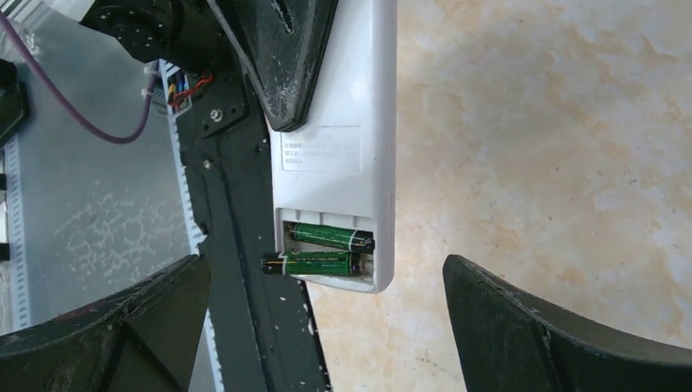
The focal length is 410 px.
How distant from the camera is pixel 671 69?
0.270 meters

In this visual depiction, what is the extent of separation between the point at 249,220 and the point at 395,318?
0.575 ft

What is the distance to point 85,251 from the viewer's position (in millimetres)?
531

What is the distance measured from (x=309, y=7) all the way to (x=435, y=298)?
0.802 feet

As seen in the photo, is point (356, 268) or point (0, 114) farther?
point (0, 114)

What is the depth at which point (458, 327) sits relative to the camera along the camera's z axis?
0.436ft

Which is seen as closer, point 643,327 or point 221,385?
point 643,327

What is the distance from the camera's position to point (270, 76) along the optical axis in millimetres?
157

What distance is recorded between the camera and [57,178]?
1.925 feet

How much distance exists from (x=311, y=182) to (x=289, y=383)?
0.272 meters

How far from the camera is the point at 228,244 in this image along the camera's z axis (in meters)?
0.416

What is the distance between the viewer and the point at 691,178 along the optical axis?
0.258m

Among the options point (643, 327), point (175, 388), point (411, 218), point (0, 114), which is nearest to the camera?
point (175, 388)

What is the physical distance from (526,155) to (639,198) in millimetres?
75

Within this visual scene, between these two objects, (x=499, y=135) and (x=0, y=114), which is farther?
(x=0, y=114)

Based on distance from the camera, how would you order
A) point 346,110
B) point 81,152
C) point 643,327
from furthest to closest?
point 81,152 → point 643,327 → point 346,110

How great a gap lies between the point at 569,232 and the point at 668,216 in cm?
5.6

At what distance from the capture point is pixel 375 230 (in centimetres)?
15.5

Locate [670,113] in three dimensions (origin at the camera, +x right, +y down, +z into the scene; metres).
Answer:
(0.209, -0.053, 0.267)

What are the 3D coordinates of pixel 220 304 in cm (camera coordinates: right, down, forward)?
(-12.9, 11.1, 41.0)

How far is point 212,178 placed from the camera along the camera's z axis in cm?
43.8

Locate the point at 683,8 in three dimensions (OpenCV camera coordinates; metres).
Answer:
(0.218, -0.121, 0.272)

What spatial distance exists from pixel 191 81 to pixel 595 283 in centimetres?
43.9
